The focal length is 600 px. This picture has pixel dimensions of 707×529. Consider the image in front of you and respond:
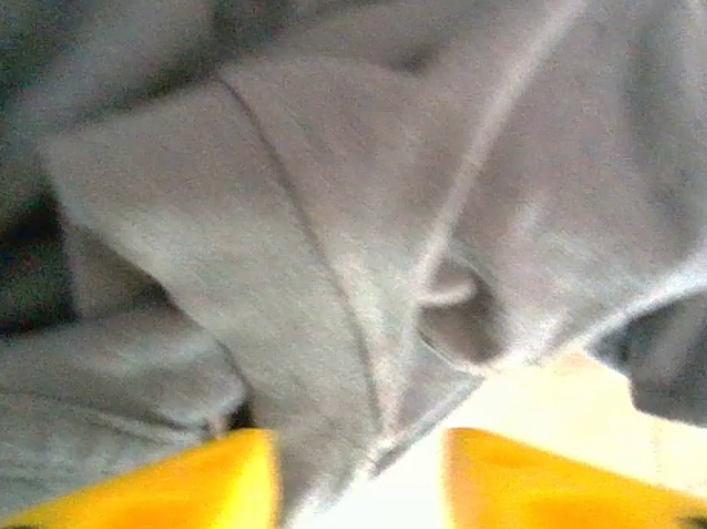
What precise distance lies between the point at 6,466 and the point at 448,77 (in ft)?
0.283

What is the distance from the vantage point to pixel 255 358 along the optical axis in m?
0.104

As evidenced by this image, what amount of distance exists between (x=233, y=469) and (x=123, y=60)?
6.0 cm

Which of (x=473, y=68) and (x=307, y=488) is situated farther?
(x=307, y=488)

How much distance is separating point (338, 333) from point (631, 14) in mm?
87

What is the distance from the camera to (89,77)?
0.086 metres

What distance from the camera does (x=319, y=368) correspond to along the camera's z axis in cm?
10.7

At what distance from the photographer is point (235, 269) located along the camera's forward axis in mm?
88

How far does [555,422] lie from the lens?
256mm

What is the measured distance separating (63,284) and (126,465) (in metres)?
0.032

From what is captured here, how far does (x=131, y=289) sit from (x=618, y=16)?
106 millimetres

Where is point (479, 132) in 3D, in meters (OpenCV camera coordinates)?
(0.018, -0.019, 0.087)

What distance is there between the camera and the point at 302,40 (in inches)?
4.20

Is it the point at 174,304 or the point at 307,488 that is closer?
the point at 174,304

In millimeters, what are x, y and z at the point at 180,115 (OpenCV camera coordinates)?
(-23, -20, 80)

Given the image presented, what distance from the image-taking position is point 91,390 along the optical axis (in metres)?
0.096

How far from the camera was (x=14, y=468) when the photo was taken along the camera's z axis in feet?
0.294

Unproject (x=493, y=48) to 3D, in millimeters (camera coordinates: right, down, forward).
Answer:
(22, -34, 93)

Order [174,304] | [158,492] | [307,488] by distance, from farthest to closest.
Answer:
[307,488] > [174,304] > [158,492]

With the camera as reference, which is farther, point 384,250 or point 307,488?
point 307,488

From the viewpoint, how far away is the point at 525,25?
9.7 centimetres

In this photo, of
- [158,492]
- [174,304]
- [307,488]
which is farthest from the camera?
[307,488]

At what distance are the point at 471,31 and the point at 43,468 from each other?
96 millimetres
